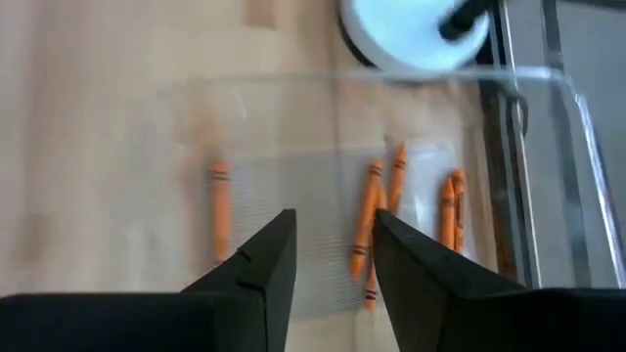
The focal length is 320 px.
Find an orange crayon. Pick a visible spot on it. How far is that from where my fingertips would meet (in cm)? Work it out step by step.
Where the fingertips would meet: pixel (341, 228), depth ≈ 10.9 cm
Orange crayon: pixel (375, 170), depth ≈ 25.5 cm
Ahead = object depth − fingertip depth = 25.5 − 10.9 = 14.6 cm
Right of the fingertips ≈ 4.1 cm
Down from the fingertips ≈ -2.1 cm
Straight-line distance = √(ahead² + right² + down²) = √(14.6² + 4.1² + (-2.1)²) = 15.3 cm
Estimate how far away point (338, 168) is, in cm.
25.1
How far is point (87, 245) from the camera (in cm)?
20.9
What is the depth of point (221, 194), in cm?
23.0
